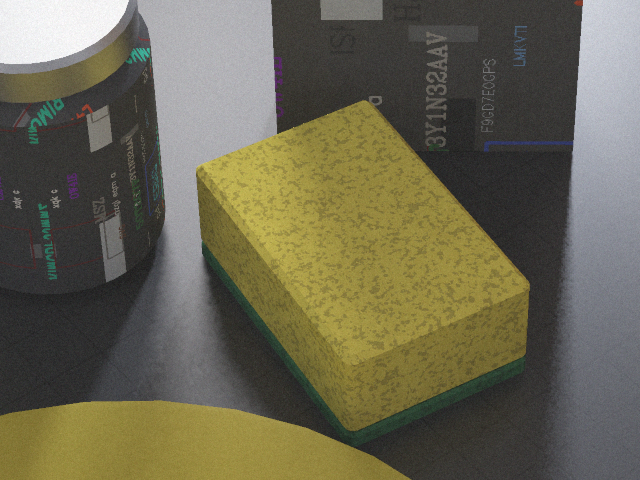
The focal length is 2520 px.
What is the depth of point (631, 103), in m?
0.843
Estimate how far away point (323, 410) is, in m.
0.745
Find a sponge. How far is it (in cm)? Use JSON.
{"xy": [362, 271], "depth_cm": 73.6}
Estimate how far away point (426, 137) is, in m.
0.823
